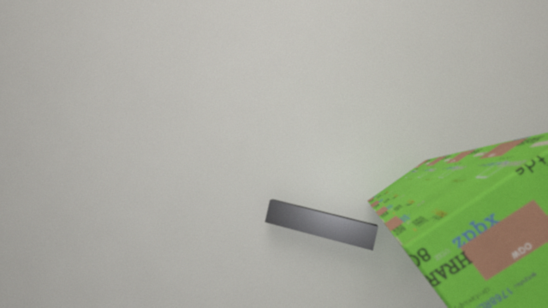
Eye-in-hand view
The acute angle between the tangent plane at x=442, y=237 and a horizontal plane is 0°.
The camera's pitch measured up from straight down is 12°.
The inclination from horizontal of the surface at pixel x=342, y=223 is 1°.
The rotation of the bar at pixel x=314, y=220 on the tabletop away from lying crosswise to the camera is 13°.
